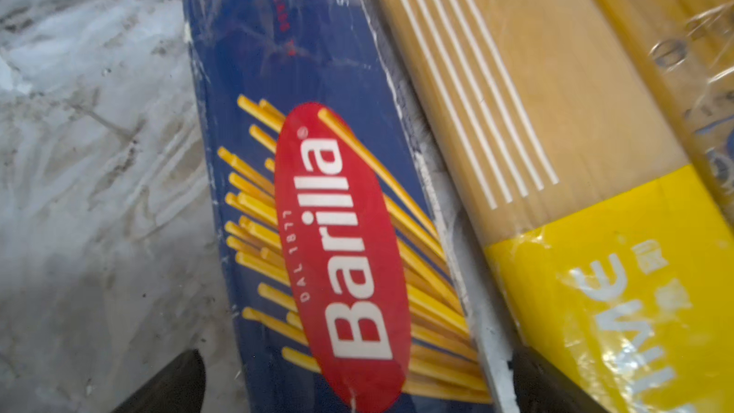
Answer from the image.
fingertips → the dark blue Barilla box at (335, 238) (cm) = 3.9
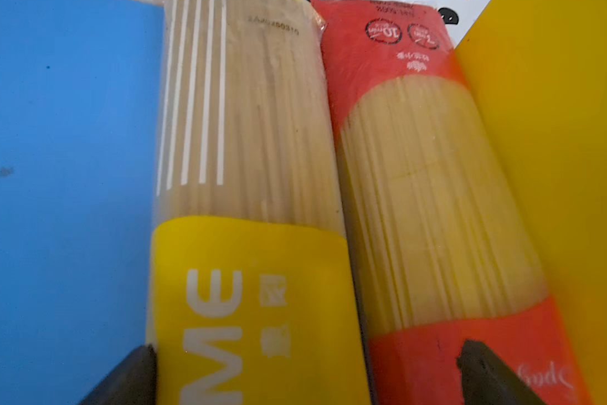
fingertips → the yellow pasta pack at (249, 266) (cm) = 3.4
